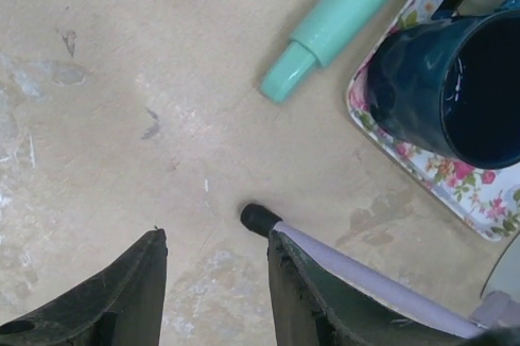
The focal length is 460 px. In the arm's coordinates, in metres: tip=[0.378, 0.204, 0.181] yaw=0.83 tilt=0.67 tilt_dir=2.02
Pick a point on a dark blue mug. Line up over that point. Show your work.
Dark blue mug: pixel (474, 83)
Spot straight below the gripper: (146, 177)
Error right in the image ≈ 0.226 m
Error up in the image ≈ 0.061 m
Image right, in the arm's axes = (cos(yaw), sin(yaw)) = (cos(0.83), sin(0.83)) = (0.675, 0.738)
Image up, in the arm's axes = (-sin(yaw), cos(yaw)) = (-0.738, 0.675)
Move = error right * image right + error up * image up = 0.226 * (0.675, 0.738) + 0.061 * (-0.738, 0.675) = (0.108, 0.208) m
Goal = tip + move = (0.378, 0.204) + (0.108, 0.208) = (0.486, 0.412) m
Distance to move = sqrt(0.108^2 + 0.208^2) = 0.234 m
Lined up before moving (within 0.02 m)? 0.234 >= 0.02, so no
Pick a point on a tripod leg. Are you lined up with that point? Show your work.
Tripod leg: pixel (256, 220)
Spot straight below the gripper: (146, 177)
Error right in the image ≈ 0.072 m
Error up in the image ≈ -0.031 m
Image right, in the arm's axes = (cos(yaw), sin(yaw)) = (cos(0.83), sin(0.83)) = (0.675, 0.738)
Image up, in the arm's axes = (-sin(yaw), cos(yaw)) = (-0.738, 0.675)
Move = error right * image right + error up * image up = 0.072 * (0.675, 0.738) + (-0.031) * (-0.738, 0.675) = (0.071, 0.032) m
Goal = tip + move = (0.378, 0.204) + (0.071, 0.032) = (0.449, 0.236) m
Distance to move = sqrt(0.071^2 + 0.032^2) = 0.078 m
Lined up (within 0.02 m)? 0.078 >= 0.02, so no
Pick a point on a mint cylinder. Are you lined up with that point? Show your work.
Mint cylinder: pixel (350, 3)
Spot straight below the gripper: (146, 177)
Error right in the image ≈ 0.121 m
Error up in the image ≈ 0.108 m
Image right, in the arm's axes = (cos(yaw), sin(yaw)) = (cos(0.83), sin(0.83)) = (0.675, 0.738)
Image up, in the arm's axes = (-sin(yaw), cos(yaw)) = (-0.738, 0.675)
Move = error right * image right + error up * image up = 0.121 * (0.675, 0.738) + 0.108 * (-0.738, 0.675) = (0.002, 0.162) m
Goal = tip + move = (0.378, 0.204) + (0.002, 0.162) = (0.380, 0.366) m
Distance to move = sqrt(0.002^2 + 0.162^2) = 0.162 m
Lined up (within 0.02 m)? 0.162 >= 0.02, so no
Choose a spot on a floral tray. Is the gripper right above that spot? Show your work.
Floral tray: pixel (496, 202)
Spot straight below the gripper: (146, 177)
Error right in the image ≈ 0.296 m
Error up in the image ≈ -0.037 m
Image right, in the arm's axes = (cos(yaw), sin(yaw)) = (cos(0.83), sin(0.83)) = (0.675, 0.738)
Image up, in the arm's axes = (-sin(yaw), cos(yaw)) = (-0.738, 0.675)
Move = error right * image right + error up * image up = 0.296 * (0.675, 0.738) + (-0.037) * (-0.738, 0.675) = (0.227, 0.193) m
Goal = tip + move = (0.378, 0.204) + (0.227, 0.193) = (0.605, 0.397) m
Distance to move = sqrt(0.227^2 + 0.193^2) = 0.298 m
Lined up (within 0.02 m)? 0.298 >= 0.02, so no
